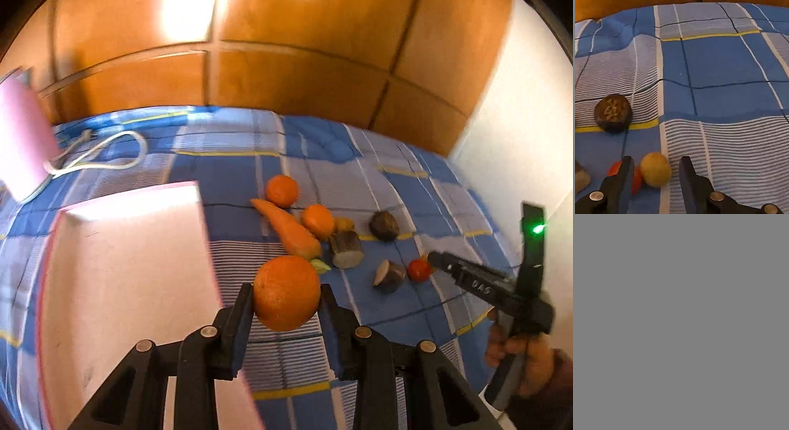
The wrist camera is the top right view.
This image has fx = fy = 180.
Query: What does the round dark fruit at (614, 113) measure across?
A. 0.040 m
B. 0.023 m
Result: A
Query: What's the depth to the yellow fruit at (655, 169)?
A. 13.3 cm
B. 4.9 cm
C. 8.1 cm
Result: A
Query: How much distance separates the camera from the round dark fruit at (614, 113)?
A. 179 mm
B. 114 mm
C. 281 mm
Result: A
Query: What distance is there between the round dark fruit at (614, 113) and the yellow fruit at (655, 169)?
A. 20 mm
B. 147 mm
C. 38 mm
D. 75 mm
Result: D
